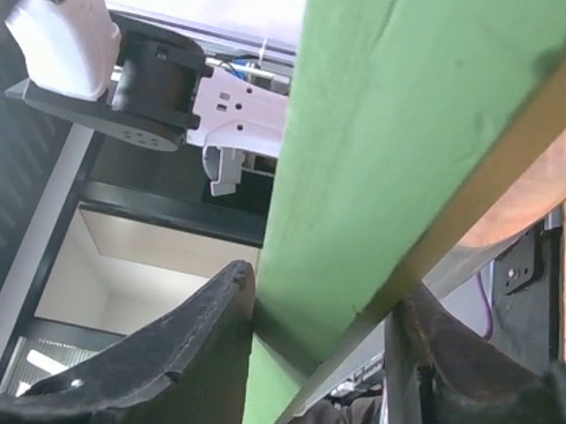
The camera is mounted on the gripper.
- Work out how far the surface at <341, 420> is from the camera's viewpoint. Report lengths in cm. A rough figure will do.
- about 130 centimeters
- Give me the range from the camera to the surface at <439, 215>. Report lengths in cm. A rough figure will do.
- about 8 centimeters
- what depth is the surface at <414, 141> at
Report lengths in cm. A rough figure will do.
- about 7 centimeters
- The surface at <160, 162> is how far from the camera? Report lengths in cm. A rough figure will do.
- about 462 centimeters
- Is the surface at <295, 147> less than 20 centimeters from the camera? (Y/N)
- Y
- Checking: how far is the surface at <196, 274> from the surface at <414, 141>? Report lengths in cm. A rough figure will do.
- about 448 centimeters
